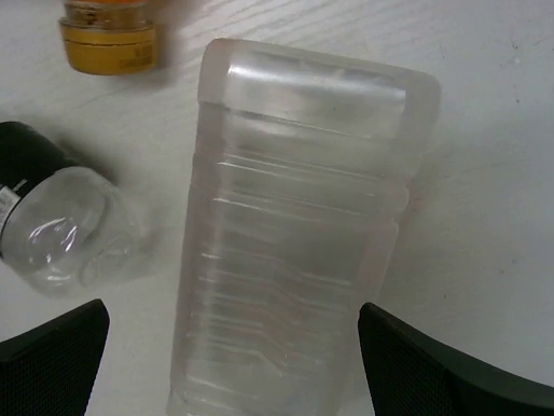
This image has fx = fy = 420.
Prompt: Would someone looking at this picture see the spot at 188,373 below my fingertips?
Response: yes

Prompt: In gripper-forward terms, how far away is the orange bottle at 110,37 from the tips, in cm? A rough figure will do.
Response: 10 cm

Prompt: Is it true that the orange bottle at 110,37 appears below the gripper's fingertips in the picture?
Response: no

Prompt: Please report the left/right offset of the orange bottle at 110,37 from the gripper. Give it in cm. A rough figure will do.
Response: 5 cm left

